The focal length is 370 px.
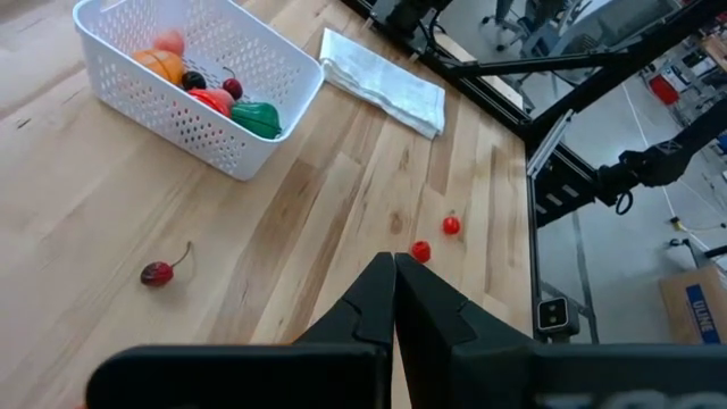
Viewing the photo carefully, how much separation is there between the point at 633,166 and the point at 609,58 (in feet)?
0.907

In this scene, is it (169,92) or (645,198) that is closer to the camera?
(169,92)

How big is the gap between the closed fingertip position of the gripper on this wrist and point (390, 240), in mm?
351

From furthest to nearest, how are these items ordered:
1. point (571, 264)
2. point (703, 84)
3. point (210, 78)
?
point (703, 84) → point (571, 264) → point (210, 78)

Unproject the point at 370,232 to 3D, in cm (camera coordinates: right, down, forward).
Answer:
(0.6, 3.0, 44.9)

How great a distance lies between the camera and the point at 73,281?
10.78 inches

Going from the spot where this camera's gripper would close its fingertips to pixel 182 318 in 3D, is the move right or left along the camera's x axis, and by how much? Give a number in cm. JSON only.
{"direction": "left", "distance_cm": 16.1}

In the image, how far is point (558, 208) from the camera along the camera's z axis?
889 mm

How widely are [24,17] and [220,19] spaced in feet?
0.579

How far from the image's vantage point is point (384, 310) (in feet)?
0.227

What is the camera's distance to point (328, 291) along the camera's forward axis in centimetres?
38.1

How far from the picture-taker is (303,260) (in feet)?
1.260

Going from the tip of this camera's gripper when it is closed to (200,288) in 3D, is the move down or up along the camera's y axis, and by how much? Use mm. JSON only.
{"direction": "down", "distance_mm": 51}

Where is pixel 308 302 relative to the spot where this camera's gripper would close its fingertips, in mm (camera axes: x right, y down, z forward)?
(-67, 75, 255)

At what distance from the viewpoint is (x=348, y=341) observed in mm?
58

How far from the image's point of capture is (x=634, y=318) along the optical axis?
2451 mm

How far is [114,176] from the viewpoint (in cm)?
32.4

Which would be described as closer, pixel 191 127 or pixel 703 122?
pixel 191 127

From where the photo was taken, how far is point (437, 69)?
2.397 feet

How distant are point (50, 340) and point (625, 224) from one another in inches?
147.74

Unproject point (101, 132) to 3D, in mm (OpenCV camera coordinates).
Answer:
(-244, -70, 336)

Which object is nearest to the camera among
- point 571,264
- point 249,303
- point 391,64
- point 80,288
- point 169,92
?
point 80,288

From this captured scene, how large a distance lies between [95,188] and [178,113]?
9.5 centimetres

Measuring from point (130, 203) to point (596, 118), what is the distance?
4353 millimetres

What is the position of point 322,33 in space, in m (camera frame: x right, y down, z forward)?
(-0.071, -0.283, 0.595)

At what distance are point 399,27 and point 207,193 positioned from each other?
514mm

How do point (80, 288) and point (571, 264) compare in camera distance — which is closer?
point (80, 288)
